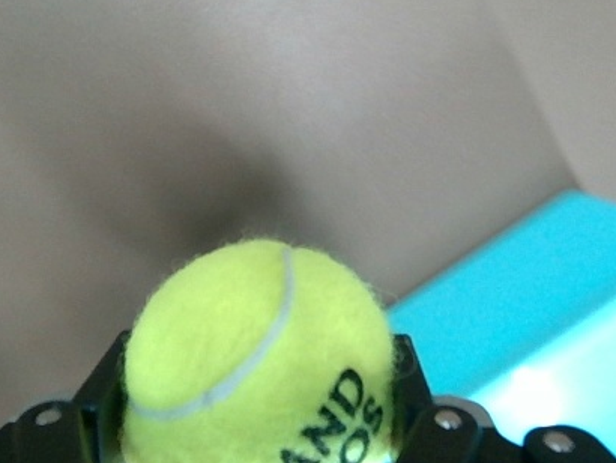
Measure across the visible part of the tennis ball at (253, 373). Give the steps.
Actual size: about 5.7 cm
Edge pixels: (125, 373), (391, 373)
Size in the image = 391 - 125 = 266 px
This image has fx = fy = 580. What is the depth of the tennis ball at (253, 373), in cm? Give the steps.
Distance = focal length * actual size / size in the image = 580 * 5.7 / 266 = 12.4 cm
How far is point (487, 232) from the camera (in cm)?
30.9
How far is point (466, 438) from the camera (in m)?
0.107
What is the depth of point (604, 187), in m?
0.314
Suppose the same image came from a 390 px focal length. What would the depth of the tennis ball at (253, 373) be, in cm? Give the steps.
Distance = focal length * actual size / size in the image = 390 * 5.7 / 266 = 8.4 cm
